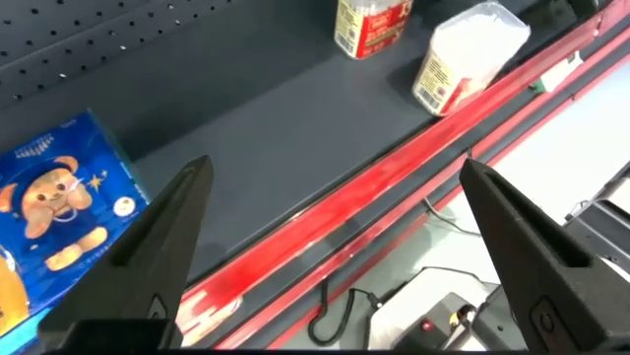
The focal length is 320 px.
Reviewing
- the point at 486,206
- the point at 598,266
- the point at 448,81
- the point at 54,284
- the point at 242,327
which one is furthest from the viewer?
the point at 242,327

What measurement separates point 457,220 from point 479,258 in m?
0.17

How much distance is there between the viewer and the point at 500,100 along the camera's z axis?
1.292ft

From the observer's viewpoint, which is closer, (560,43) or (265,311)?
(560,43)

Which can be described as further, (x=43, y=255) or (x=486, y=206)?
(x=43, y=255)

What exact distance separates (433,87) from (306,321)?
1.00 metres

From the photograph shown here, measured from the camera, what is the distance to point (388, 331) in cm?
98.0

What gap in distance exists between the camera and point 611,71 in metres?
1.62

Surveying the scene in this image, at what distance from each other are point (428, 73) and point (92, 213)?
13.52 inches

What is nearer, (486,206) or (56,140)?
(486,206)

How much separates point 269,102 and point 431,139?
0.19 metres

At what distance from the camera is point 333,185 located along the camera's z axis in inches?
13.10

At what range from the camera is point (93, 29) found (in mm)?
361

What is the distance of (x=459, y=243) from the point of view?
131.4 cm

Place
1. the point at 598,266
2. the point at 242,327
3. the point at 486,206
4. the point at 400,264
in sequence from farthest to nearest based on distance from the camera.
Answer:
the point at 400,264
the point at 242,327
the point at 486,206
the point at 598,266

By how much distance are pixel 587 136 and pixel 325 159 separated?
1.78m

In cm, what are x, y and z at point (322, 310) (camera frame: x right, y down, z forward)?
(3.5, 44.4, 113.1)

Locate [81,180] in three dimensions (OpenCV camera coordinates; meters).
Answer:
(-0.196, -0.003, 0.270)

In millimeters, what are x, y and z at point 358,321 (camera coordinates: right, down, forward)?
(172, 511, 1188)

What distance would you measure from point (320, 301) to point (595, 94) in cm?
173.4

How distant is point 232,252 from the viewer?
11.82 inches

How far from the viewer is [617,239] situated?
15.87 inches

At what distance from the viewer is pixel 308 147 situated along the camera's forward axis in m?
0.35
